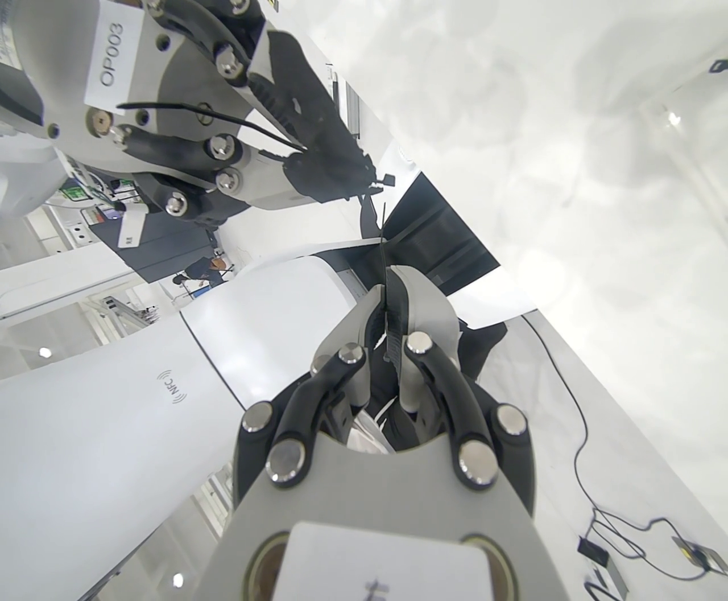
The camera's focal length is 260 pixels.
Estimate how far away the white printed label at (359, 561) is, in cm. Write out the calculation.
Real span ≈ 3.6 cm
Edges: (283, 561), (487, 561)
Span in pixels = 487 - 283 = 204 px
Distance from the camera = focal length · real span / span in pixels = 260 · 3.6 / 204 = 4.6 cm
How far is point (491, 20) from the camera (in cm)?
17.4
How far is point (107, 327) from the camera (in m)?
5.164
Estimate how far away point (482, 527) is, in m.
0.050
